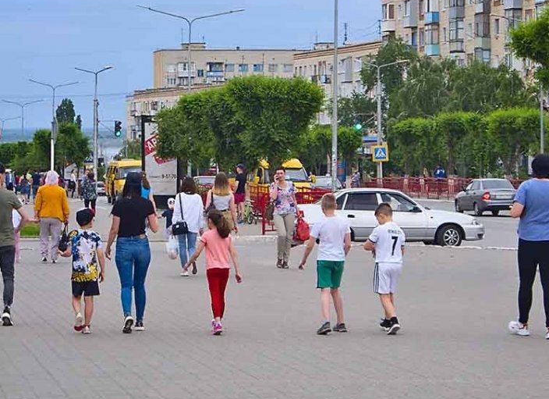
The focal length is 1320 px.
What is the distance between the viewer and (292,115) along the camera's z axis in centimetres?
4977

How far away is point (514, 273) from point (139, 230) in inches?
383

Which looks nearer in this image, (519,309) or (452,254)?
(519,309)

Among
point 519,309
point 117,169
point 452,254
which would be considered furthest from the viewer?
point 117,169

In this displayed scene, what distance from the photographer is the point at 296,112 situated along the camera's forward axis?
49739 mm

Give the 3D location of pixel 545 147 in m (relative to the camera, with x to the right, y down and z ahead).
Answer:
(13.86, -2.63, 67.30)

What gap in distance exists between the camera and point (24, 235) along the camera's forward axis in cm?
3378

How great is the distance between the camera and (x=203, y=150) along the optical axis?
54777 millimetres

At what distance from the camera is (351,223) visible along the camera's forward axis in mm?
29736

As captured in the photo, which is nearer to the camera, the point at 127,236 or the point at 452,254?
the point at 127,236

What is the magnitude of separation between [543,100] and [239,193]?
1516 inches

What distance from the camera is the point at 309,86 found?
160 feet

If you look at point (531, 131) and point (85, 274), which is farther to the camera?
point (531, 131)

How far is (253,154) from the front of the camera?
163 feet

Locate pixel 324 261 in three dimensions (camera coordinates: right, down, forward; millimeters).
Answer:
(555, 688, 14536)

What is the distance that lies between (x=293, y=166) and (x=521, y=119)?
17632 mm

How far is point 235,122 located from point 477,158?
1077 inches

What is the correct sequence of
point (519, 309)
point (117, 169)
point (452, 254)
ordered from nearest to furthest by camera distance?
point (519, 309)
point (452, 254)
point (117, 169)

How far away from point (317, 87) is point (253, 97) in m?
2.82

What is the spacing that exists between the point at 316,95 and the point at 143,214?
3451 centimetres

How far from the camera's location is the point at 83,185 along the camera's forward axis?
142 ft

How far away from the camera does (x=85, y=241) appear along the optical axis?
14318mm

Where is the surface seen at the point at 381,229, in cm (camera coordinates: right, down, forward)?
(117, 33, 1444)
